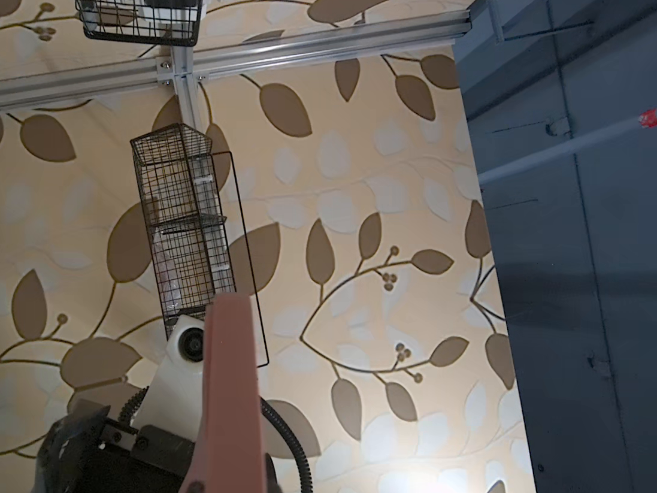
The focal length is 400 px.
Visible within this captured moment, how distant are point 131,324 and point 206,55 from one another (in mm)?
451

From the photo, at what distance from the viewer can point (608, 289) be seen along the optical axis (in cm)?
296.0

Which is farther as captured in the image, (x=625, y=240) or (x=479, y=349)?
(x=625, y=240)

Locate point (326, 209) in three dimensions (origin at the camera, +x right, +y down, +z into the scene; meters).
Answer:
(-0.013, -0.060, 0.755)

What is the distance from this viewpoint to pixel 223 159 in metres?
0.695

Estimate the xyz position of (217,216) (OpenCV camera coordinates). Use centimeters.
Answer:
(-18.7, -4.5, 64.4)

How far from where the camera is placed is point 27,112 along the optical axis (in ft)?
1.964

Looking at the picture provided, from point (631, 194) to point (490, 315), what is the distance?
243.0 cm

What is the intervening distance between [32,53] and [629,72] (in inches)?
120.97

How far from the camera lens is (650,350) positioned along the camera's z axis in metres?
2.808

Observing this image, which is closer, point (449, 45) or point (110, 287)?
point (110, 287)

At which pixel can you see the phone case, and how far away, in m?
[229,416], 0.071 m

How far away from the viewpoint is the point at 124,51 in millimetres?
602

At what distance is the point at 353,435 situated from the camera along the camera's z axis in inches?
28.98

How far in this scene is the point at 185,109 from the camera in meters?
0.661

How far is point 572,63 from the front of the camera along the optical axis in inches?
117.57

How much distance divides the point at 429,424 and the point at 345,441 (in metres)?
0.163

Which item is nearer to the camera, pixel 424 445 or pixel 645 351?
pixel 424 445
